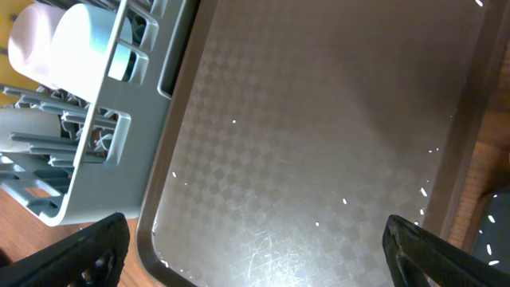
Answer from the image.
Measure the gap from the fingertips to the dish rack near (92,186). -> 245 mm
